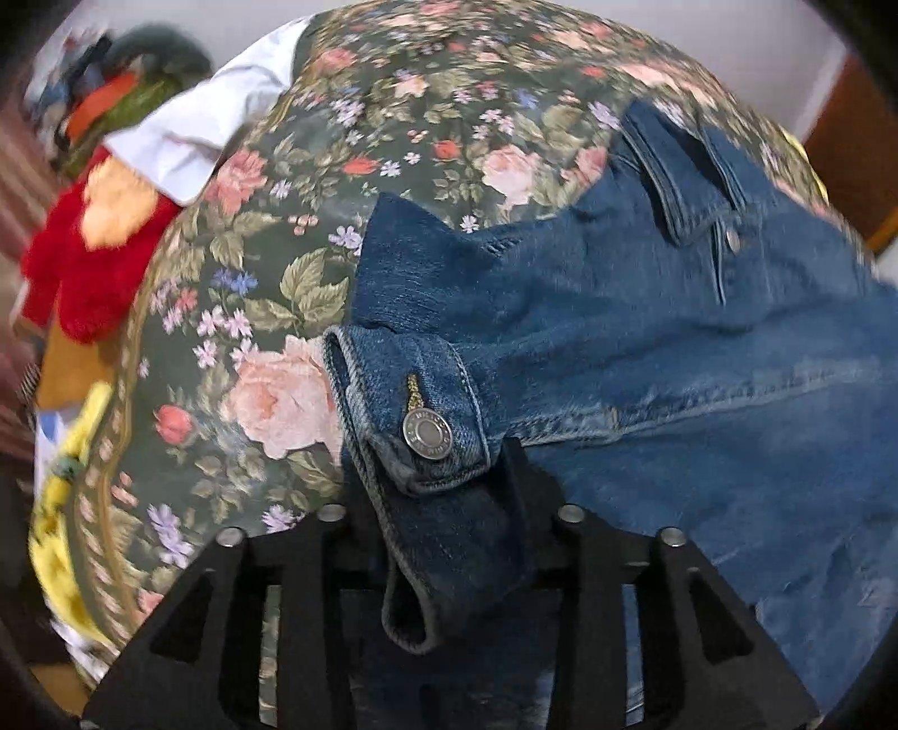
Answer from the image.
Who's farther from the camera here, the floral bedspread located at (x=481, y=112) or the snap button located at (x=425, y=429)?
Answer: The floral bedspread.
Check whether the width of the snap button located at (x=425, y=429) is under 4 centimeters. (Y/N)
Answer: Y.
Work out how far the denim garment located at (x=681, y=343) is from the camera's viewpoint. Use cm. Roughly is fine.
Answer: 15 centimeters.
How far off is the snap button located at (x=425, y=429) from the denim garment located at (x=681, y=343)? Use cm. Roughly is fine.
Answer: 14 centimeters.
